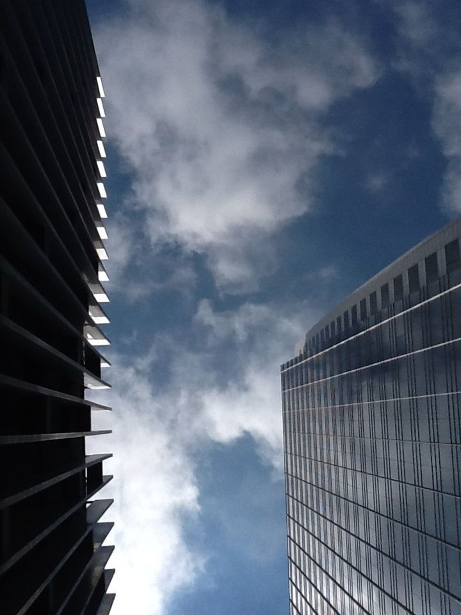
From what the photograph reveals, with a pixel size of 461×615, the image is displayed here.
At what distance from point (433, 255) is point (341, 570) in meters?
37.1

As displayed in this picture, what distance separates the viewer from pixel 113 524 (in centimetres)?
3975

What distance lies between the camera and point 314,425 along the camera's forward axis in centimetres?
6419

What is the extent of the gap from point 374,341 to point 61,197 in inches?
1224

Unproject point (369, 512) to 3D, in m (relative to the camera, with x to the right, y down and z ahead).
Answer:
(13.43, 19.88, 44.53)

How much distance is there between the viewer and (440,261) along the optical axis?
115 feet

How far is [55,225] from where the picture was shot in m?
28.4

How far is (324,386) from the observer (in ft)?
195

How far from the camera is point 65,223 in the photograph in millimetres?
27250

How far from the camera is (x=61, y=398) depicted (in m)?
25.0

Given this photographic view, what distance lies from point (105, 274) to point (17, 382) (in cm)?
2949

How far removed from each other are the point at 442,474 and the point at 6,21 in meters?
35.0

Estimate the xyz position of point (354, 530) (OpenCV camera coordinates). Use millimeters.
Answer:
(13006, 23425, 48250)

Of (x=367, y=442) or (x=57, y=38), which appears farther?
(x=367, y=442)

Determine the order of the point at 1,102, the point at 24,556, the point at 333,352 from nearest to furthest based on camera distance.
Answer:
the point at 1,102 → the point at 24,556 → the point at 333,352

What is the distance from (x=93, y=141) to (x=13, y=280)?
27.6 m

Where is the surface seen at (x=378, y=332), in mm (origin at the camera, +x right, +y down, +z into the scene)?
(14180, 2419, 43969)

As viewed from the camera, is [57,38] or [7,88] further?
[57,38]

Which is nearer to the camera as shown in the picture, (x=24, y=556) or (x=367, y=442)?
(x=24, y=556)

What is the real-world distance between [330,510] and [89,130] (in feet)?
162

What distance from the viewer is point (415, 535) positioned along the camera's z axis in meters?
35.2

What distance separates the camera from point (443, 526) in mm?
31172

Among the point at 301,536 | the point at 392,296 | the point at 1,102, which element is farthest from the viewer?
the point at 301,536
